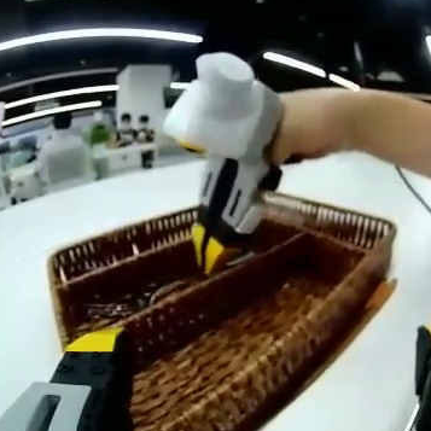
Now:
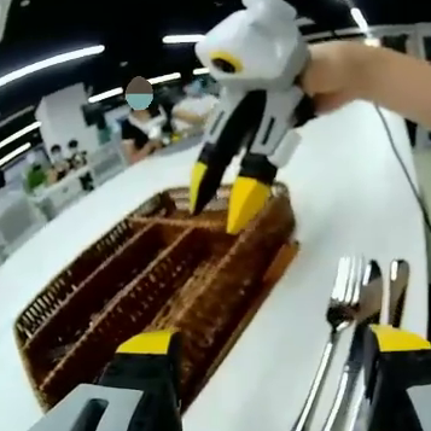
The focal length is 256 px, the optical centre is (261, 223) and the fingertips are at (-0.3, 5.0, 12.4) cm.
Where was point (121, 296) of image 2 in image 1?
[193, 288]
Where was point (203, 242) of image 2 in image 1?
[306, 251]
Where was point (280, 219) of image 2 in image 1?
[387, 253]
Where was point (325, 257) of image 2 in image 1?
[421, 299]
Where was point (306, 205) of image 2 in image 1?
[399, 249]
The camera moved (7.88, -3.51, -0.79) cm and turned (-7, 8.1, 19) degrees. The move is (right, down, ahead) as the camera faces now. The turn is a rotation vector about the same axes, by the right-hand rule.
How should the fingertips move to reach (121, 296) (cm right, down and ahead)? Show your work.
Match in image 1: (193, 288)
Lens distortion: too large to triangulate
Depth ~ 20.2 cm
Right of the camera ~ -12.9 cm
Down from the camera ~ 6.6 cm
From the fingertips = (right, down, depth) - fingertips = (-12.9, 6.6, 20.2) - (-0.3, 5.0, 12.4) = (-12.6, 1.6, 7.8) cm
Would closing now pinch that exact spot? no
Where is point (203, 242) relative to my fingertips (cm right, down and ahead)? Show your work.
Match in image 1: (306, 251)
Lens distortion: small
Corrected for the turn = (306, 251) rotated by (7, -8.1, -19) degrees = (271, 210)
Shift in x = 271 - 203 = 68 px
Pixels from centre = 271 - 261 = 10 px
Depth = (focal length * move right - pixels from centre * move ahead) / shift = (256 * 7.88 - 10 * (-0.79)) / 68 = (2017.28 - (-7.9)) / 68 = 2025.18 / 68 = 29.8 cm
Right of the camera ~ -7.0 cm
Down from the camera ~ 2.2 cm
From the fingertips = (right, down, depth) - fingertips = (-7.0, 2.2, 29.8) - (-0.3, 5.0, 12.4) = (-6.7, -2.8, 17.4) cm
Would closing now pinch that exact spot? no
